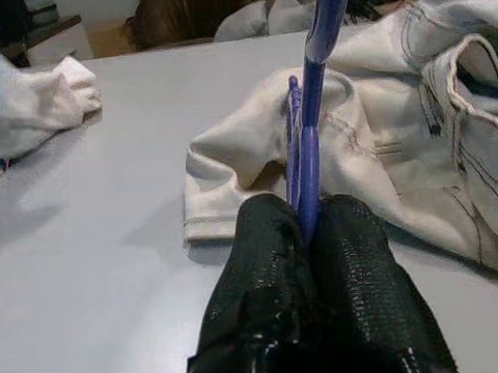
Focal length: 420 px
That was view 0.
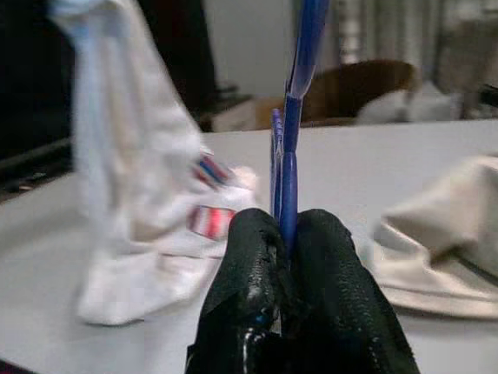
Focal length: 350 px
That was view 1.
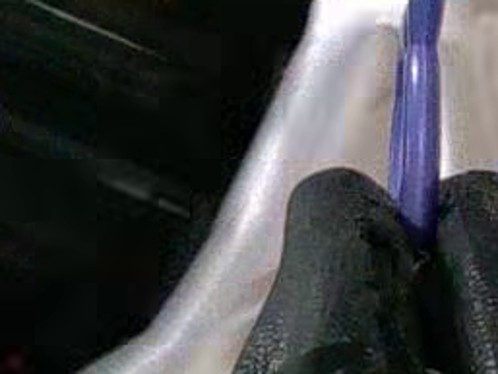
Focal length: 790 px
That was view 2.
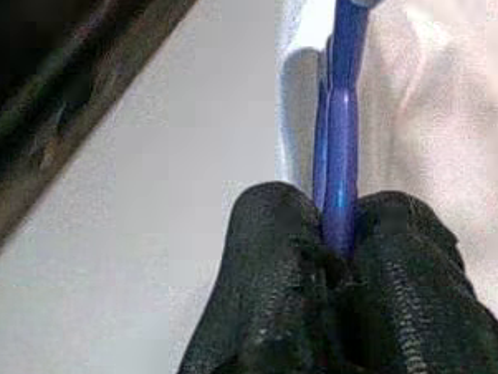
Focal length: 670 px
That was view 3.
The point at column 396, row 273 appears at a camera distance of 0.071 m.
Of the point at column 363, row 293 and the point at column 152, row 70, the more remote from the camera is the point at column 152, row 70.
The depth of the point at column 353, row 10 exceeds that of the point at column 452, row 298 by 0.025 m.
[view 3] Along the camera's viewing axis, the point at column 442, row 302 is 0.067 m out.
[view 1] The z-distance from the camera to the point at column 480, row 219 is 0.258 m.
